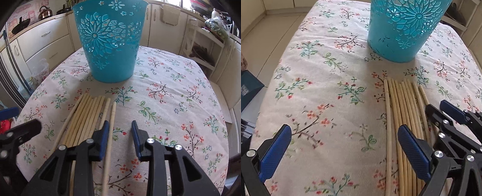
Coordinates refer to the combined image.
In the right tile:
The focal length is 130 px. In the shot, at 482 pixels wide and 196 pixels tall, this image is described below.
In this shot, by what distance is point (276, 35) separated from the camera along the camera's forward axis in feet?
2.634

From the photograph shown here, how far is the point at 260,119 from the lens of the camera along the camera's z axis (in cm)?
13.4

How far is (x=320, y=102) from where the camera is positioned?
0.541 ft

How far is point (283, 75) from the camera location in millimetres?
172

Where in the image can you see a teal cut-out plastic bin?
(407, 11)

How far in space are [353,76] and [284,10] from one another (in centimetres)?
131.1

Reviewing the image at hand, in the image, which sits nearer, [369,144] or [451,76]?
[369,144]

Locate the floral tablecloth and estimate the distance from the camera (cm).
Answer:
(323, 82), 18.0 cm

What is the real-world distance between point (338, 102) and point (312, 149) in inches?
2.66

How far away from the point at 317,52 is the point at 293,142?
0.490ft

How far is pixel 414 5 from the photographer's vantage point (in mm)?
122

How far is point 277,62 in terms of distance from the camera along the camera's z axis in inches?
27.22

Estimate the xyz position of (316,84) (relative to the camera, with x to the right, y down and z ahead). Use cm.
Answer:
(-6.3, -1.8, 17.6)

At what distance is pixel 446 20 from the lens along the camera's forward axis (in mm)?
664

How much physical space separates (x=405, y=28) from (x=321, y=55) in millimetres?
139

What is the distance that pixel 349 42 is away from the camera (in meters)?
0.229

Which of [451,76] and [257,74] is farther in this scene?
[257,74]

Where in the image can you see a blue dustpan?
(244, 88)

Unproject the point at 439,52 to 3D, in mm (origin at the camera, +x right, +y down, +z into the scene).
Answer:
(197, -106, 270)

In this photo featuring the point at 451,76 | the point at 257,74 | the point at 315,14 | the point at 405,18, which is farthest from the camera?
the point at 257,74
